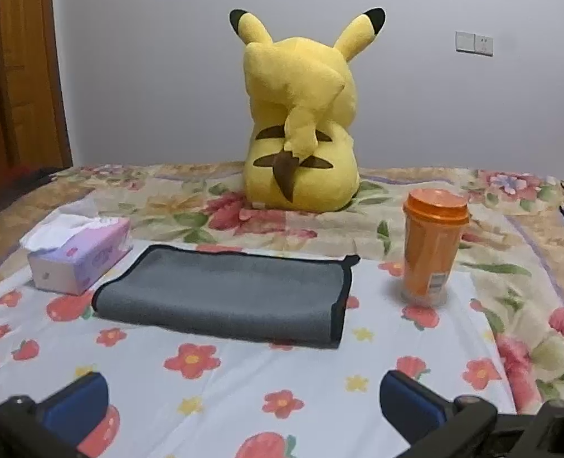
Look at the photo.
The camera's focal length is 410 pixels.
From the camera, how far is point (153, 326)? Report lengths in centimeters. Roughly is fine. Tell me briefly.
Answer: I'd estimate 45 centimetres.
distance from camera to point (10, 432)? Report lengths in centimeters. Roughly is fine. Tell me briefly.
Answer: Depth: 6 centimetres.
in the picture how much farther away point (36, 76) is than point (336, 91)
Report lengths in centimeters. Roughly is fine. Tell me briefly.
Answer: I'd say 90 centimetres.
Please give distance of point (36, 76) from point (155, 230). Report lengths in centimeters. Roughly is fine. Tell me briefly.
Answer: Roughly 148 centimetres in a straight line.
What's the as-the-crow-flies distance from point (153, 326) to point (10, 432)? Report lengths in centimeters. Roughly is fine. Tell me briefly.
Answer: Looks like 40 centimetres.
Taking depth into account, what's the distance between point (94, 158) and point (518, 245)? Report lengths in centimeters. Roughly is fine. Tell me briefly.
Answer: It comes to 197 centimetres.
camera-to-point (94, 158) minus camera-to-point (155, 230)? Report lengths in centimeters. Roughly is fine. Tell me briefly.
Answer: 122 centimetres more distance.
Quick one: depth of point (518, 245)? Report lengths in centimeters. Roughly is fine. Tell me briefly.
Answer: Roughly 69 centimetres.
